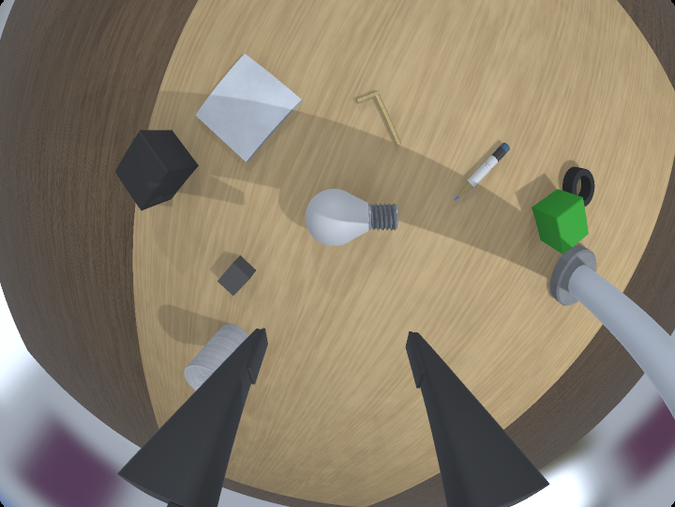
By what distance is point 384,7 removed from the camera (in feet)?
0.580

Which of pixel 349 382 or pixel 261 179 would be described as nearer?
pixel 261 179

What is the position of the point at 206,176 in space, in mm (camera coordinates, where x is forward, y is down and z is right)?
(255, -86, -145)

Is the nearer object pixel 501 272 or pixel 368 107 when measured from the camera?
pixel 368 107

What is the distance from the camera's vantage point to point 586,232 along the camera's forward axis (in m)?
0.202

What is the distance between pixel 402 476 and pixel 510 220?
724 mm

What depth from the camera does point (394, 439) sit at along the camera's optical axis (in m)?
0.433

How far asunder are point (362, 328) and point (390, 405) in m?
0.182

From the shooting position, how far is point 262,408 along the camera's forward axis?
16.05 inches

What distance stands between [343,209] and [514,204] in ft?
0.658

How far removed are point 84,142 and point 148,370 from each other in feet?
4.239

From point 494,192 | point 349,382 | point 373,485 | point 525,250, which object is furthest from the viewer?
point 373,485

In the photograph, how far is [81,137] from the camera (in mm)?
792

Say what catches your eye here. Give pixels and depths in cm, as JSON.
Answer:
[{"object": "pen", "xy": [485, 169], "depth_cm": 22.7}, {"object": "cube", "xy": [155, 167], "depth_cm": 19.5}, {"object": "hex key", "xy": [383, 113], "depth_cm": 21.9}, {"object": "block", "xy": [236, 275], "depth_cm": 27.5}, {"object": "tile", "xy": [247, 107], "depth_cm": 22.0}, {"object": "bulb", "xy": [346, 217], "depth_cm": 21.5}]

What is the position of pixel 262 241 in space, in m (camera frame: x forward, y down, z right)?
(0.281, -0.013, -0.084)

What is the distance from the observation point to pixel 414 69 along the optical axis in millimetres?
203

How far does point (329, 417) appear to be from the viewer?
0.403 metres

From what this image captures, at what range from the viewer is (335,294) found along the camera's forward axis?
301 mm
